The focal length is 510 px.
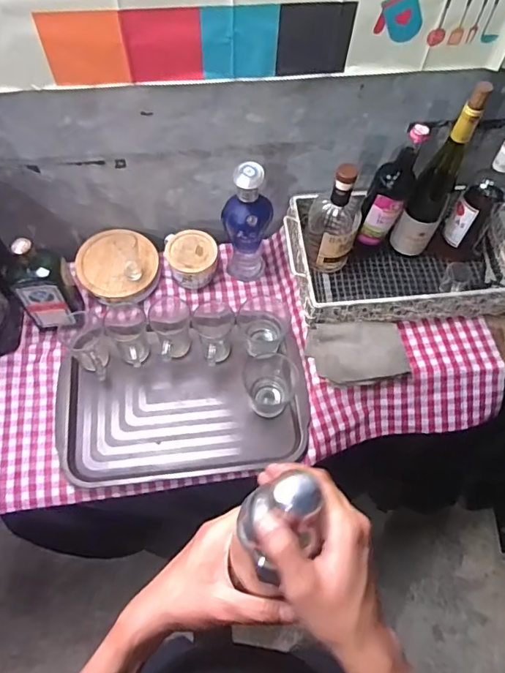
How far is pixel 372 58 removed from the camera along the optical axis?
0.744m

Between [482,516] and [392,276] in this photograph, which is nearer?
[392,276]

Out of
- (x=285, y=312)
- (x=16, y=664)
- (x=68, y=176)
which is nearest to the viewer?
(x=68, y=176)

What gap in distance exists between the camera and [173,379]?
935 millimetres

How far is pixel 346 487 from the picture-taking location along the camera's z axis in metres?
1.453

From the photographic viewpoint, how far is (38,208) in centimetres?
92.8

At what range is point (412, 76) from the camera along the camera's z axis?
782mm

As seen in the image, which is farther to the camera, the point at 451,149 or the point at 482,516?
the point at 482,516

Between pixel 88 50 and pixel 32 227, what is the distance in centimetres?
38.2

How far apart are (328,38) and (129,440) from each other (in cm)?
69.6

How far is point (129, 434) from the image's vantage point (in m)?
0.875

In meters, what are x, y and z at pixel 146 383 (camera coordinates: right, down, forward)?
(-0.195, 0.087, 0.928)

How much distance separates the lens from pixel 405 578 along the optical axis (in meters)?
1.391

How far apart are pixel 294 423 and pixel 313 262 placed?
0.294m

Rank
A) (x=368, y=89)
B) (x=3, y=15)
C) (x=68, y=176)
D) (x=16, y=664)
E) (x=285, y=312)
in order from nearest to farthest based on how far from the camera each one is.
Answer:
(x=3, y=15) → (x=368, y=89) → (x=68, y=176) → (x=285, y=312) → (x=16, y=664)

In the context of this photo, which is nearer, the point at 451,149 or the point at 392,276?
the point at 451,149

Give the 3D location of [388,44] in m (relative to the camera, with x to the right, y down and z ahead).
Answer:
(0.197, -0.421, 0.729)

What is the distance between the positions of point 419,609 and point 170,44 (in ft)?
4.673

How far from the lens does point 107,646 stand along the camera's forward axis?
1.337 ft

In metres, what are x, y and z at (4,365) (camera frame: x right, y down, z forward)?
(-0.447, 0.052, 0.910)

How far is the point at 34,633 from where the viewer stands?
1320 mm

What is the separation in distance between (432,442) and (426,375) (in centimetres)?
65.5

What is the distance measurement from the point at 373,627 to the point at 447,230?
768 millimetres
